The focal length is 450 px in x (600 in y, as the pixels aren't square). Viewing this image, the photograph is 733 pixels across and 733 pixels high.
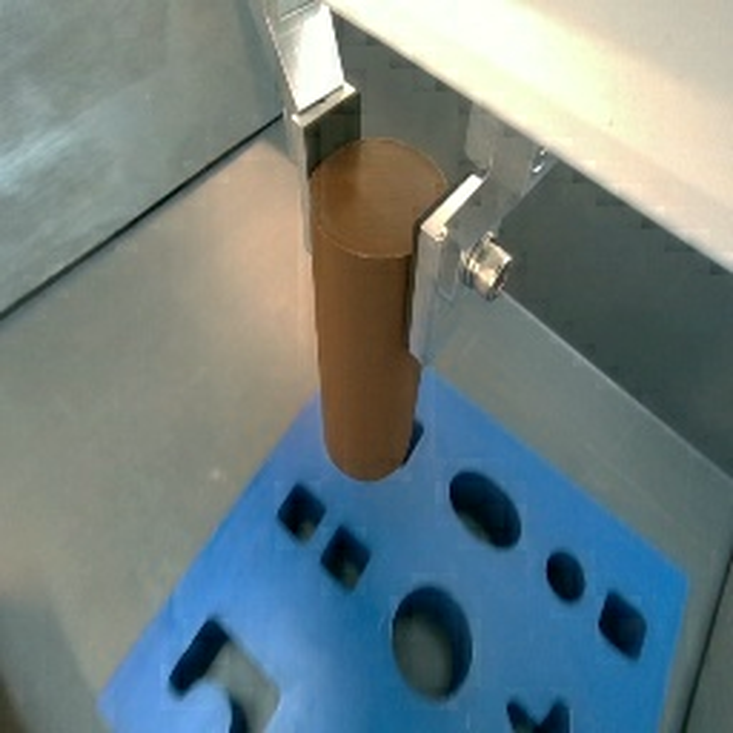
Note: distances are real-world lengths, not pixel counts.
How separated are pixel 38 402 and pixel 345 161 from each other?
1.086 feet

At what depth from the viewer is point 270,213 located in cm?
44.2

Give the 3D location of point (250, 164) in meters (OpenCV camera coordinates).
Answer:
(-0.114, -0.161, 0.473)

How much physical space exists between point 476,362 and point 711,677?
21.2 cm

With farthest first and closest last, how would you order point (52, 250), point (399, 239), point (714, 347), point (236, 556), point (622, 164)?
point (52, 250) → point (714, 347) → point (236, 556) → point (399, 239) → point (622, 164)

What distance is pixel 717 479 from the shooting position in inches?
13.27

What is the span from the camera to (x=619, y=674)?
0.230m

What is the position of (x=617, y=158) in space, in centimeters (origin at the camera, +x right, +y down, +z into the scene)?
(3.9, -2.3, 6.6)

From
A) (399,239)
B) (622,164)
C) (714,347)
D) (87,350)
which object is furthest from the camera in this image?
(87,350)

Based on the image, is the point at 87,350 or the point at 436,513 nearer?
the point at 436,513

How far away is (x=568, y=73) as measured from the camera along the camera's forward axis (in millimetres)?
67

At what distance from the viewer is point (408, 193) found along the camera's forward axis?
12.4 centimetres

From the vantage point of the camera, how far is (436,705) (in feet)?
0.726

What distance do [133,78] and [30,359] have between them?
0.708 ft

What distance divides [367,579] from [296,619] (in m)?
0.041

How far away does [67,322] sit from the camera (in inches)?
14.87

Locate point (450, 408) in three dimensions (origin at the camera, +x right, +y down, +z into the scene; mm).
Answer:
(61, 21, 296)

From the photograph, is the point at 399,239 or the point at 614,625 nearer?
the point at 399,239

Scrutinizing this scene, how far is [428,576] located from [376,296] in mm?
166

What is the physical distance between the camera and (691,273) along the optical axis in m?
0.300

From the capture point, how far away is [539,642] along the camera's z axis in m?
0.235

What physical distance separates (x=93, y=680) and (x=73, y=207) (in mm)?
301

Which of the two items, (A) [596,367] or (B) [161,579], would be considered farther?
(A) [596,367]
